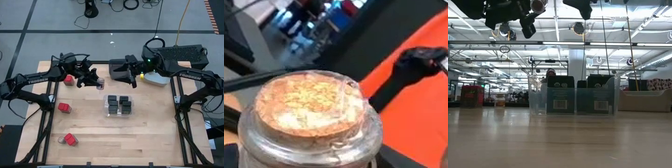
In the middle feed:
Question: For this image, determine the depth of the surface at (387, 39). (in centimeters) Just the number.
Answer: 213.3

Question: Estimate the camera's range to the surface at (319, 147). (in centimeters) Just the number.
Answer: 7.7

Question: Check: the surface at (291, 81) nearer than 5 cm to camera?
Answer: No.

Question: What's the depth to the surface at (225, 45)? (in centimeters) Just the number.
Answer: 93.5

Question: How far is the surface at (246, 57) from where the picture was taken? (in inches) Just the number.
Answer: 38.3

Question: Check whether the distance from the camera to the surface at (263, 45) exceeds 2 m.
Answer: No.

